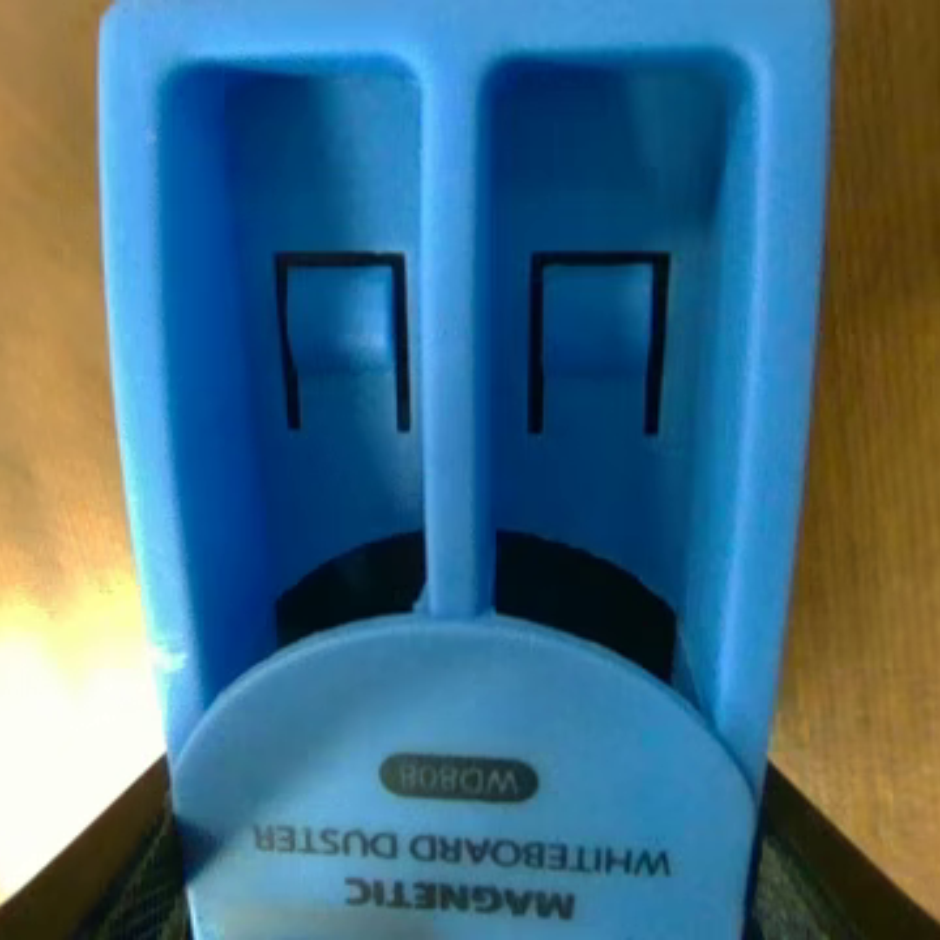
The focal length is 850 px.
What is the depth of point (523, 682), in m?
0.07
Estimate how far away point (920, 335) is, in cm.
13.5
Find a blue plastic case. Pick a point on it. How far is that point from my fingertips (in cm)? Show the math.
Where the fingertips would meet: pixel (466, 778), depth ≈ 9.5 cm
Blue plastic case: pixel (466, 204), depth ≈ 6.1 cm
Forward = object depth - fingertip depth = 6.1 - 9.5 = -3.4 cm
Right of the fingertips ≈ 0.0 cm
Down from the fingertips ≈ -5.4 cm
Distance = √(forward² + right² + down²) = √((-3.4)² + 0.0² + (-5.4)²) = 6.4 cm
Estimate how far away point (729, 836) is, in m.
0.07
